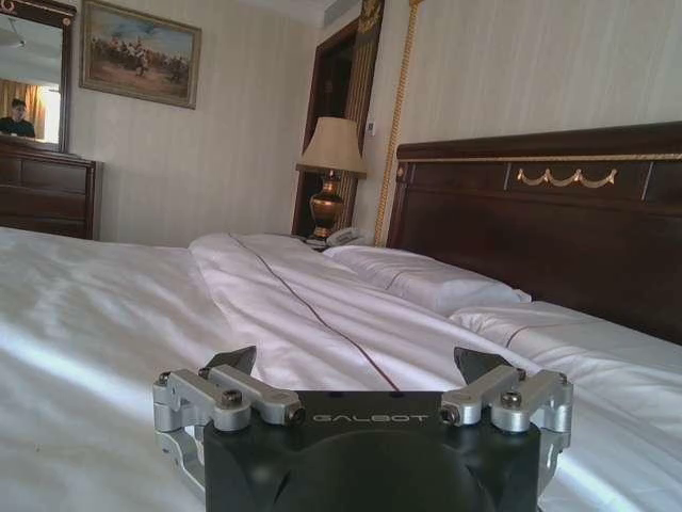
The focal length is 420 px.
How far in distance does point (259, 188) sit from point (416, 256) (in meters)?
2.223

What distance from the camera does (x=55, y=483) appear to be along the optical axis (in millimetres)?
374

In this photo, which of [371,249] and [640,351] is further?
[371,249]

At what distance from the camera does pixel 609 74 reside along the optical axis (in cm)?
123.2

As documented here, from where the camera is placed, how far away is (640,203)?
1.091m

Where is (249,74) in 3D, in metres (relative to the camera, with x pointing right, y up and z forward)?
(-0.708, 1.521, 3.427)

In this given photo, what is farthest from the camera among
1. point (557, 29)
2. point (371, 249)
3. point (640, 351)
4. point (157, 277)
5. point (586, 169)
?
point (371, 249)

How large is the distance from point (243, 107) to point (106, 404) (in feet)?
10.898

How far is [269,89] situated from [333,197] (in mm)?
1576

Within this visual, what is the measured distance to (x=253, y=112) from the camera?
349.8cm

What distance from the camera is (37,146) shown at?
293.5 cm

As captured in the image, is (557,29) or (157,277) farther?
(557,29)

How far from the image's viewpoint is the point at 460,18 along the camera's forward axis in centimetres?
187.1

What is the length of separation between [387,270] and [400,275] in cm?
7.9

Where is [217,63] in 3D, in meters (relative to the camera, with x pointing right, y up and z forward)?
(-0.942, 1.560, 3.318)

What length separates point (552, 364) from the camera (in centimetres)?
79.5

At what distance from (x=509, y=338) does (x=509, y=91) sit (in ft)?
3.586

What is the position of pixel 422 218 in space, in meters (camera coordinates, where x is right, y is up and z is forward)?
(0.407, 0.191, 1.967)

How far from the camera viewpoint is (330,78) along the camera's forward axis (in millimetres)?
3528

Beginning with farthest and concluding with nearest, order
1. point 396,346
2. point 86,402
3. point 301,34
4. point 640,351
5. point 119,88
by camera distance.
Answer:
point 301,34, point 119,88, point 640,351, point 396,346, point 86,402

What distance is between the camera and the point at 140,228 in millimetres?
3328

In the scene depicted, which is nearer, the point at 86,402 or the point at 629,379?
the point at 86,402

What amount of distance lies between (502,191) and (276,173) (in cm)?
248.4
